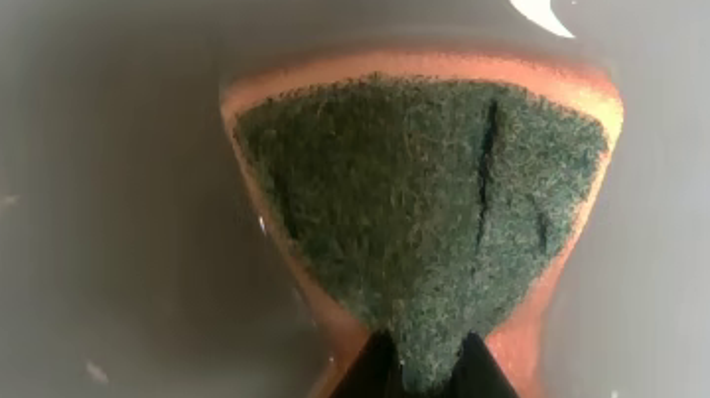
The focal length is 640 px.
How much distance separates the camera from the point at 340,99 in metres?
0.090

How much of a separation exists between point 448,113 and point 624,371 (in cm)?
5.6

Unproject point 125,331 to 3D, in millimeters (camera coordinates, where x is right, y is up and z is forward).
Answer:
(-36, -21, 108)

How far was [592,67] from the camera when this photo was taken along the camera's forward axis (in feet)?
0.312

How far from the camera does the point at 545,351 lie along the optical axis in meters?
0.106

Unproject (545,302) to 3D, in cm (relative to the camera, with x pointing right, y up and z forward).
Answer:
(3.1, -1.7, 10.2)

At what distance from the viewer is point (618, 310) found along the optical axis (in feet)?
0.343

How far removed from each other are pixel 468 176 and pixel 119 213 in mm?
54

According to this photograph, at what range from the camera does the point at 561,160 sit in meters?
0.092

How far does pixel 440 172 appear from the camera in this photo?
0.293 feet

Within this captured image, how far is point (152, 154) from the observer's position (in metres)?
0.100

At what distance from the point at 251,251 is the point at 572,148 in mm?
52

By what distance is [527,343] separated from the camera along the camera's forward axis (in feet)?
0.342

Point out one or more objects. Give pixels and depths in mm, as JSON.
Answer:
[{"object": "sponge", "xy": [423, 209], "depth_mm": 90}]

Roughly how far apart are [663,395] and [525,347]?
1.07 inches
